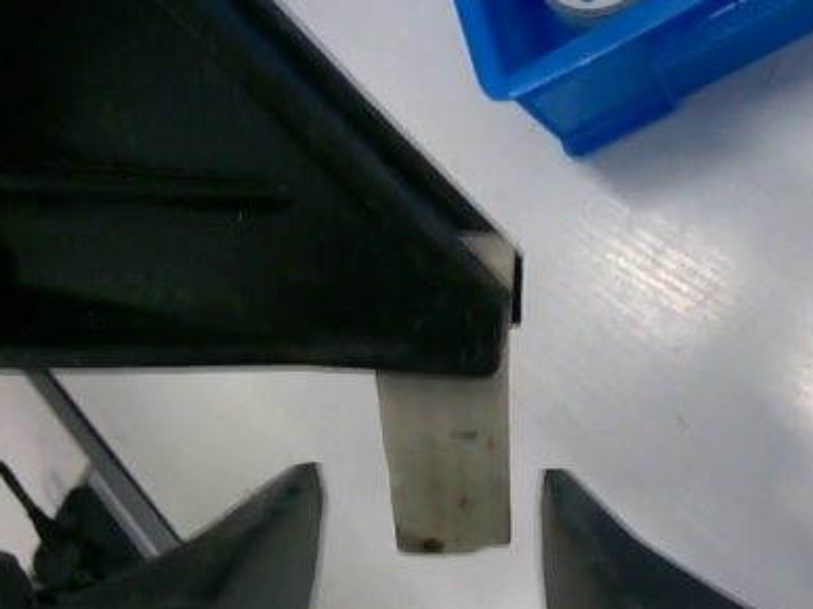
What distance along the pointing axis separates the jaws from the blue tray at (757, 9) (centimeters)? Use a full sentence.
Counting only the direction the gripper points, the blue tray at (757, 9) is ahead of the jaw tips by 21.7 cm.
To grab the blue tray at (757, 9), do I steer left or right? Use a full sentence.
To line up with the blue tray at (757, 9), the gripper must shift right.
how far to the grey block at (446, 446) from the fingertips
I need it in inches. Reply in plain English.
Straight-line range from the fingertips to the grey block at (446, 446): 0.7 in.
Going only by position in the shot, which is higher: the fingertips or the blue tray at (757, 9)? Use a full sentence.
The blue tray at (757, 9) is higher in the shot.
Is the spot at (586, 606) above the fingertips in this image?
No.
